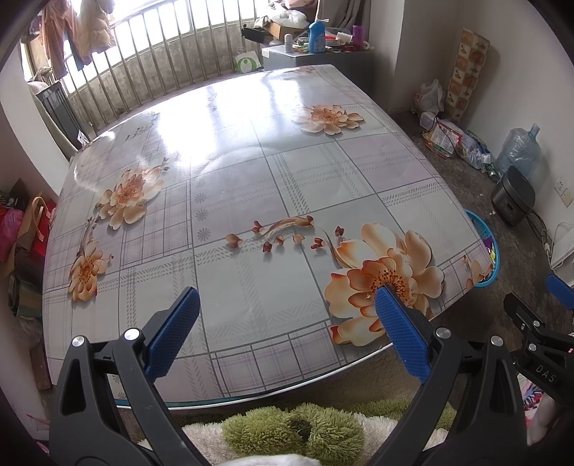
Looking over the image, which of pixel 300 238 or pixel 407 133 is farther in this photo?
pixel 407 133

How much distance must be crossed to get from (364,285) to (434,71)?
5.492 feet

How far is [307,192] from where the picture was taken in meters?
0.230

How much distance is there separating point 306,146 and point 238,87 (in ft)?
0.882

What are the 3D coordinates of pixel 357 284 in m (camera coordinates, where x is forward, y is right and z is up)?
(0.172, 0.057, -0.046)

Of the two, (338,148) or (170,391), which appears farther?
(338,148)

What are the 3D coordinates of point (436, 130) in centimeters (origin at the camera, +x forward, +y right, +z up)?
(100.5, 88.4, 58.2)

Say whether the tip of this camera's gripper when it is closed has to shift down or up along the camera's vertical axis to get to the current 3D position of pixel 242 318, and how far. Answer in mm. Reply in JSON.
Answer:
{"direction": "down", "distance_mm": 37}

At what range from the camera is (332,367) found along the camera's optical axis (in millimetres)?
139

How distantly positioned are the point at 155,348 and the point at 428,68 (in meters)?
1.733

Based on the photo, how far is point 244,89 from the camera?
39.3cm

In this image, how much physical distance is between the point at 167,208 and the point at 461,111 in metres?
1.772

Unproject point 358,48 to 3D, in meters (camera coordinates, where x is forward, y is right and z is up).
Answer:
(0.897, 0.400, 1.027)

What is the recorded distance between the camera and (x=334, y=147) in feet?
0.888

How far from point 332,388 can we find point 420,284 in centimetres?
11.8

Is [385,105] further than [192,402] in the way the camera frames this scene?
Yes

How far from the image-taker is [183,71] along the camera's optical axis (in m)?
1.602

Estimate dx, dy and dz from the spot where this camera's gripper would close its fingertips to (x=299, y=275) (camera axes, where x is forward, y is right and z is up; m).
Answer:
(0.050, 0.009, -0.005)

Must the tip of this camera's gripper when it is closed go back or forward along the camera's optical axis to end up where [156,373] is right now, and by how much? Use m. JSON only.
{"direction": "back", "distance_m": 0.075}

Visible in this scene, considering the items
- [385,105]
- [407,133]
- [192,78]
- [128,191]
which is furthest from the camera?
[192,78]

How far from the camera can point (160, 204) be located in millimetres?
232

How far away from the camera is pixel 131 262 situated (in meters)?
0.192

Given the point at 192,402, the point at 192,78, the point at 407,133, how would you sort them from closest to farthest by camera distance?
the point at 192,402, the point at 407,133, the point at 192,78

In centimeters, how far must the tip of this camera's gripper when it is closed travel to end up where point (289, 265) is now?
5.5

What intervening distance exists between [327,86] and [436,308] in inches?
17.35

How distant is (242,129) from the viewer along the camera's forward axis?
0.303m

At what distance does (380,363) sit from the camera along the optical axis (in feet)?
0.508
